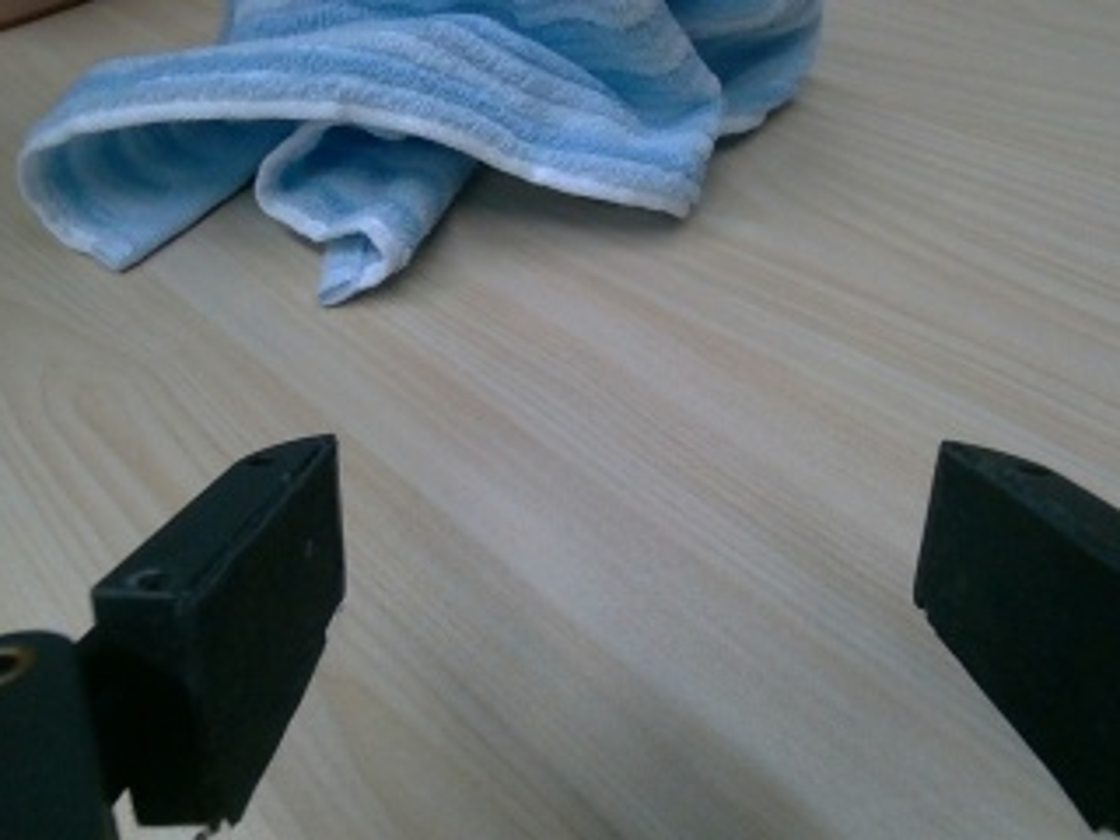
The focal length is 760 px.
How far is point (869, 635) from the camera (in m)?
0.142
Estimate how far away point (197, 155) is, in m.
0.232
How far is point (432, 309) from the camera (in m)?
0.205
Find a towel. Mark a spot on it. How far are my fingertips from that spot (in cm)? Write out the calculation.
Where the fingertips would meet: pixel (615, 463), depth ~ 11.2 cm
Towel: pixel (348, 99), depth ~ 18.9 cm
Forward = object depth - fingertip depth = 18.9 - 11.2 = 7.7 cm
Right of the fingertips ~ -6.0 cm
Down from the fingertips ~ -8.6 cm
Total distance = sqrt(forward**2 + right**2 + down**2) = sqrt(7.7**2 + (-6.0)**2 + (-8.6)**2) = 13.0 cm
